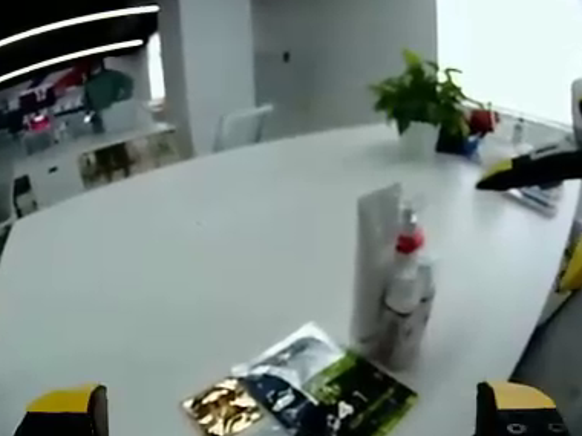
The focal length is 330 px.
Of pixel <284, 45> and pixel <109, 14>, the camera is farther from pixel <109, 14>.
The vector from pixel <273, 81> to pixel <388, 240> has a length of 3.32m.
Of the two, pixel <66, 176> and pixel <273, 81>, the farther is pixel <273, 81>.
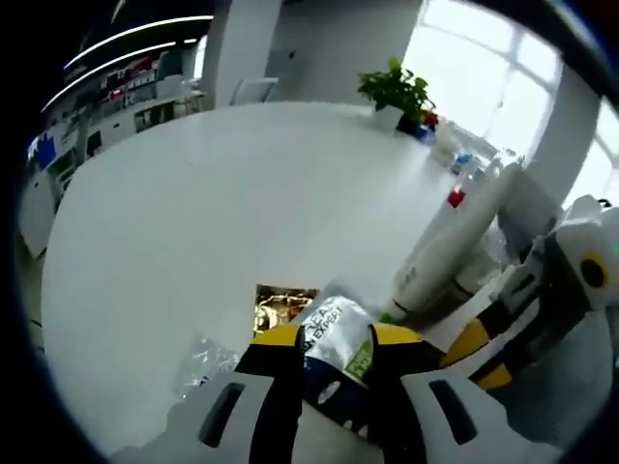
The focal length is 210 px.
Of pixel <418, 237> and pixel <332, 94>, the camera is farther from pixel <332, 94>.
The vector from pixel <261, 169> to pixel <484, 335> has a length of 0.40m.
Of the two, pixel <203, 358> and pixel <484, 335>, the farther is pixel <203, 358>.
